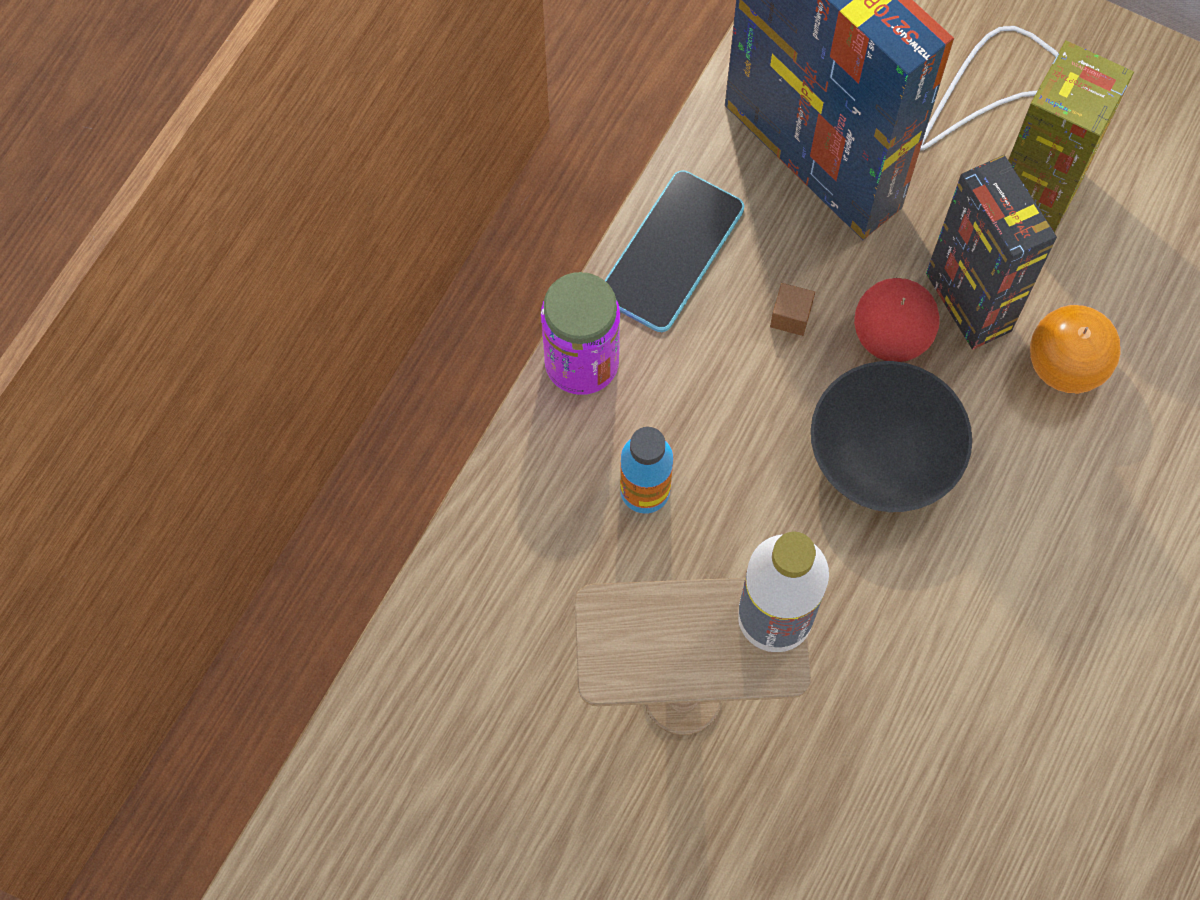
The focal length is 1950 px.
Operator: Please report the distance between the lens and the phone located at (673, 250). Use m.
Robot: 1.84m
Operator: Please report the distance between the lens and the bottle located at (782, 592). Use m.
Robot: 1.39m
Operator: Please report the distance between the lens and the box located at (1066, 126). Use m.
Robot: 1.69m
Operator: Please report the distance between the lens and the spot at pixel (503, 88). Use m.
Robot: 2.54m
Operator: Please report the distance between the lens and the spot at pixel (843, 496). Use m.
Robot: 1.76m
Operator: Please report the distance between the lens and the spot at pixel (1086, 100). Use m.
Robot: 1.69m
Operator: What's the distance to the spot at pixel (1045, 0) from the camera position in m?
Robot: 1.94m
